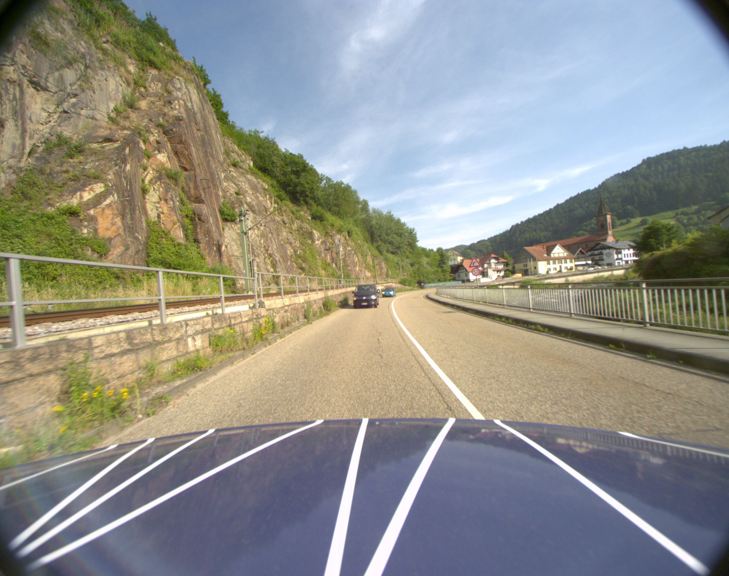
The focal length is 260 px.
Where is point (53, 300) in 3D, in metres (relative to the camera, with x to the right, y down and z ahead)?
(-11.13, 0.34, 9.10)

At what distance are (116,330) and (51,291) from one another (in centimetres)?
810

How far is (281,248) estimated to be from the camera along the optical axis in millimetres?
34232

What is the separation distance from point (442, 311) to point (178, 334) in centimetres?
1310

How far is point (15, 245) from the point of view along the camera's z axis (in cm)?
1020

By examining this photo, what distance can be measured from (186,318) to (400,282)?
6281cm

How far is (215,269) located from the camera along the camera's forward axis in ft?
65.6

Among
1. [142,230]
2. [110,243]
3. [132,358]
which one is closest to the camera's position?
[132,358]

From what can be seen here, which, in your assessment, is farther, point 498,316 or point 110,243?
point 110,243

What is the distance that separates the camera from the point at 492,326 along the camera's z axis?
9.39 meters

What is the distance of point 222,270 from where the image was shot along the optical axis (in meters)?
20.1

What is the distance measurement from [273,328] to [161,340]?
4.84 meters

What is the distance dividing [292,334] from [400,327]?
13.4 feet

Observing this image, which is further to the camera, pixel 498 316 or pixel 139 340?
pixel 498 316

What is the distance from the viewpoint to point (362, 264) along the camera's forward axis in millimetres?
66644

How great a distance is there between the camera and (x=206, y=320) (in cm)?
678

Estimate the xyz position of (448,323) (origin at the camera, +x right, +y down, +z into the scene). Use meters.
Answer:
(3.33, 1.32, 10.33)

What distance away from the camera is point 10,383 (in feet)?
8.62

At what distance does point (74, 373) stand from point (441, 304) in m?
19.3

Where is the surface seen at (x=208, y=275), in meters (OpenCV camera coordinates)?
(-11.93, -1.19, 19.40)

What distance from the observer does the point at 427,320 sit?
11512 mm

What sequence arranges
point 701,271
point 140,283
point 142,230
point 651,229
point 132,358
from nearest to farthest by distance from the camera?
point 132,358
point 140,283
point 142,230
point 701,271
point 651,229
